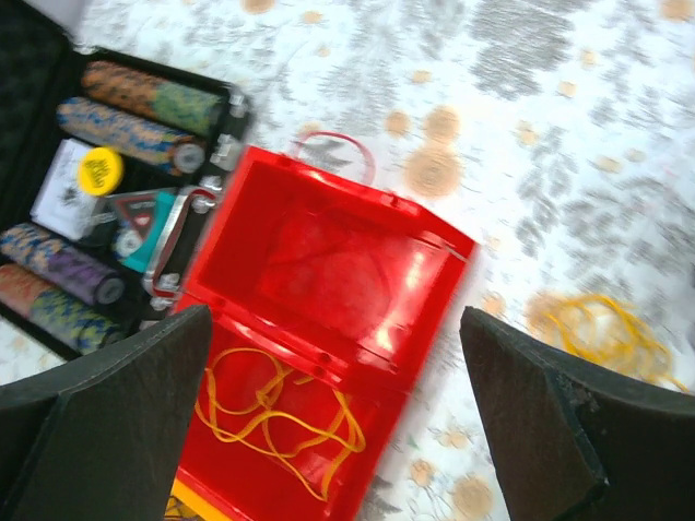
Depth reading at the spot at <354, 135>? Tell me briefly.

The spot at <354, 135> is at a depth of 15.1 inches.

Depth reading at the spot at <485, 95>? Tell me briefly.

The spot at <485, 95> is at a depth of 14.0 inches.

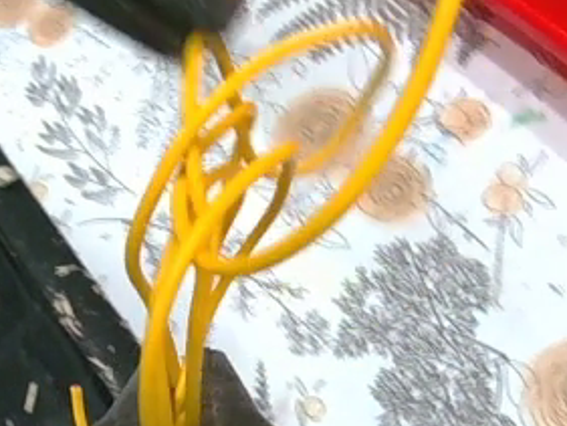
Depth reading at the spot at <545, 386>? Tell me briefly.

The spot at <545, 386> is at a depth of 10.4 inches.

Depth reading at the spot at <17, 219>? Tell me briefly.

The spot at <17, 219> is at a depth of 14.8 inches.

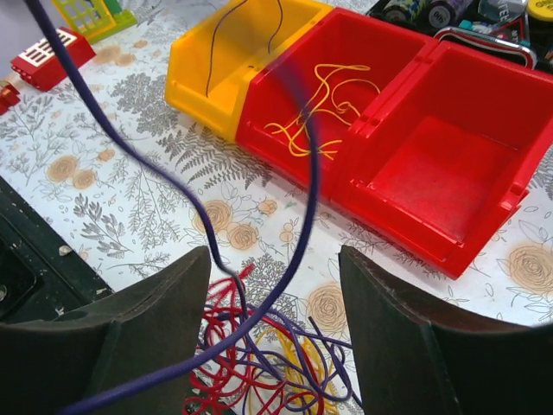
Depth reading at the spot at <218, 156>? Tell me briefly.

The spot at <218, 156> is at a depth of 15.1 inches.

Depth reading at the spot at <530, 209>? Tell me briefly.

The spot at <530, 209> is at a depth of 11.9 inches.

